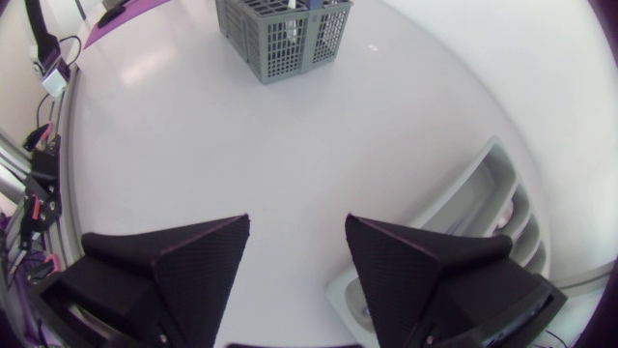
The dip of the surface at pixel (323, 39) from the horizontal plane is 88 deg.
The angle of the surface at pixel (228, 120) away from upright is 90 deg.
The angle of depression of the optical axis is 67 deg.
